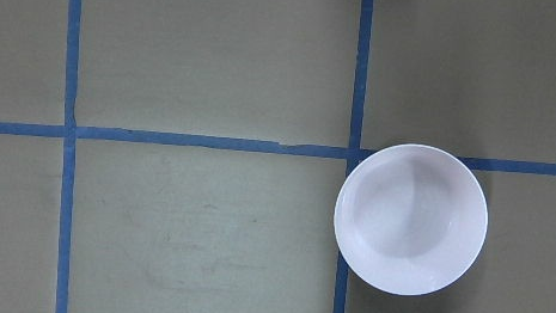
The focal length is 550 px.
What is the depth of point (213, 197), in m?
0.473
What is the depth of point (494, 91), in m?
0.467
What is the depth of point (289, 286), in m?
0.479
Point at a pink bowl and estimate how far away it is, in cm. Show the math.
Position in the image: (410, 218)
Edges: (334, 219), (488, 219)
Size in the image = 488 − 334 = 154 px
Physical size ≈ 12.1 cm
Depth = focal length × physical size / size in the image = 550 × 12.1 / 154 = 43.2 cm
